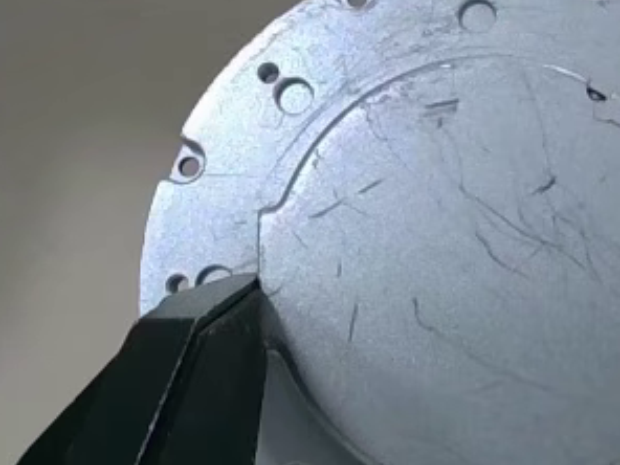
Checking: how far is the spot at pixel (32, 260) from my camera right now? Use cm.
It's 17 cm away.

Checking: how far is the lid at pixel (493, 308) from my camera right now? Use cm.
It's 9 cm away.

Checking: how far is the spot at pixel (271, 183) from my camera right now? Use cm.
It's 10 cm away.

